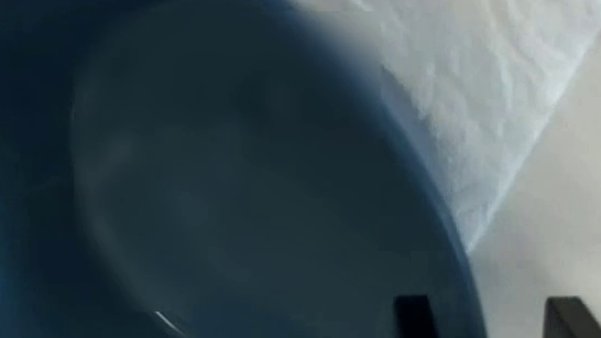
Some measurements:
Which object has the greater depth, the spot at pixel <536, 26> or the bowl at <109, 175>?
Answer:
The bowl at <109, 175>.
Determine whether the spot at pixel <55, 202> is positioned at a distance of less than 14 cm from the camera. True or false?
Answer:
False.
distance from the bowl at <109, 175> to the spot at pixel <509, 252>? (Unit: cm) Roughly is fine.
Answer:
12 cm.
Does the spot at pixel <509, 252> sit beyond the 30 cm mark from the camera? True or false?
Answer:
False.
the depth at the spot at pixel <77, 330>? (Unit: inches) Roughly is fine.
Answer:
9 in.
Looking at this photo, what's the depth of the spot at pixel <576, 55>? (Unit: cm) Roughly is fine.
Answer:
17 cm.
